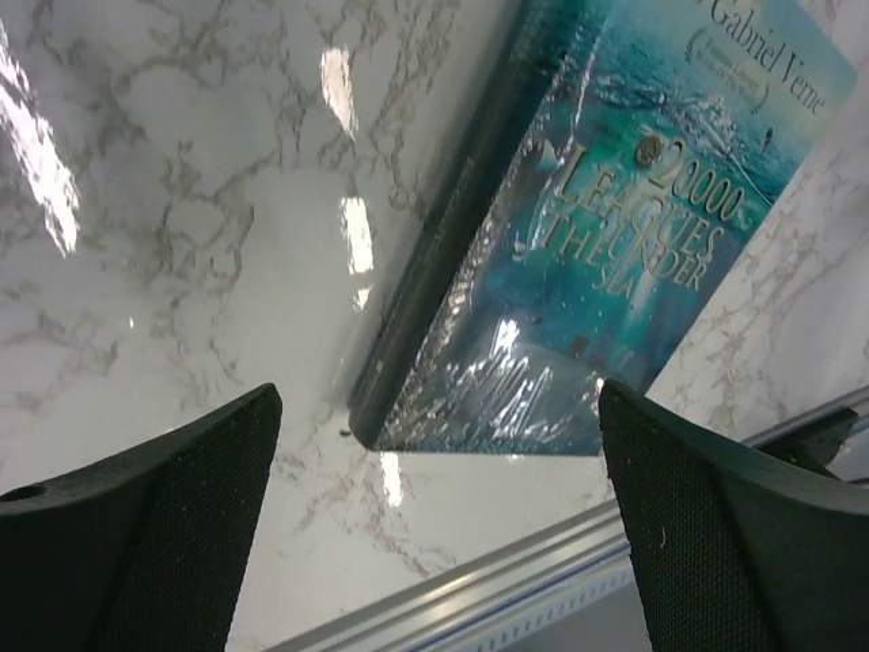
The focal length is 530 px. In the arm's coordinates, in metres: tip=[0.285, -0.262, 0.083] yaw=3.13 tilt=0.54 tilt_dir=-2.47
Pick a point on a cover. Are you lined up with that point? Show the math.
Cover: pixel (683, 109)
Where the gripper would land: (358, 287)
Gap right in the picture: about 0.119 m
Gap up in the picture: about 0.061 m
Picture right, in the arm's axes = (cos(yaw), sin(yaw)) = (cos(3.13), sin(3.13)) = (-1.000, 0.012)
Picture up, in the arm's axes = (-sin(yaw), cos(yaw)) = (-0.012, -1.000)
Move = gap right * picture right + gap up * picture up = 0.119 * (-1.000, 0.012) + 0.061 * (-0.012, -1.000) = (-0.120, -0.060) m
Target = tip + move = (0.285, -0.262) + (-0.120, -0.060) = (0.165, -0.322) m
Distance to move = sqrt((-0.120)^2 + (-0.060)^2) = 0.134 m
Lined up (within 0.02 m)? 0.134 >= 0.02, so no
